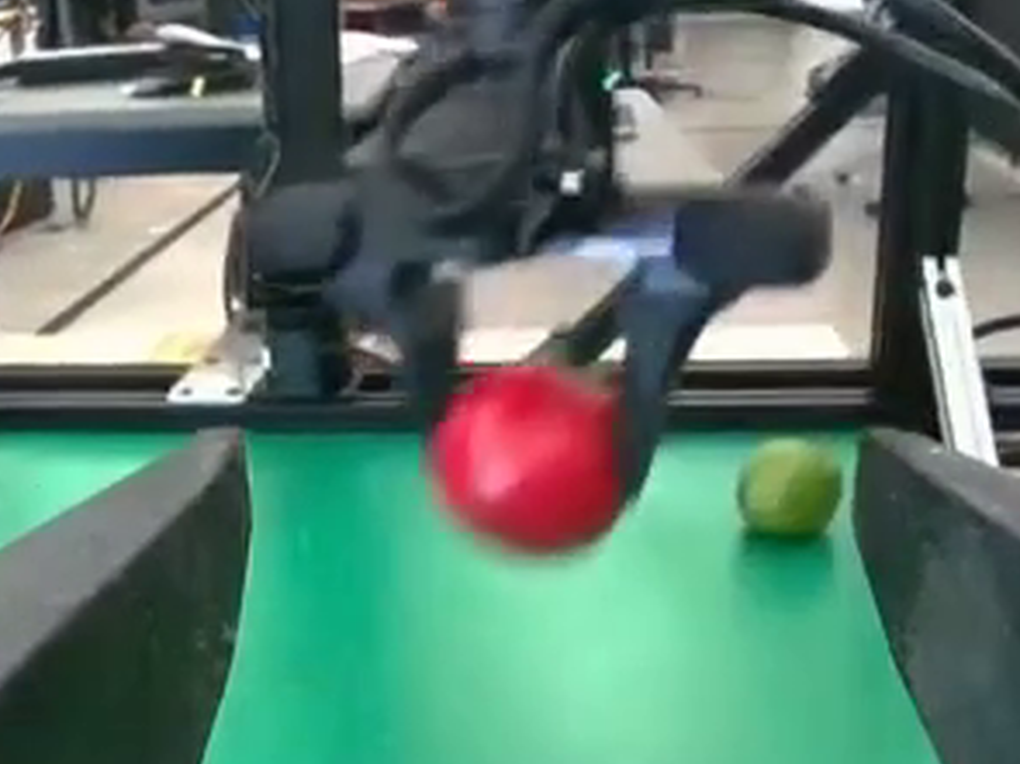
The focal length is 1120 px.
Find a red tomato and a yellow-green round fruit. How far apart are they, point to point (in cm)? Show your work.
Red tomato: at (527, 430), depth ≈ 36.5 cm
Yellow-green round fruit: at (796, 475), depth ≈ 53.9 cm
Difference across the image ≈ 14.8 cm
Depth difference = 53.9 − 36.5 = 17.4 cm
Total distance = √(difference across the image² + depth difference²) = √(14.8² + 17.4²) = 22.8 cm
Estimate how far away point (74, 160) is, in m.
1.056
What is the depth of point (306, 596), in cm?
51.4
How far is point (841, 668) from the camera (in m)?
0.448
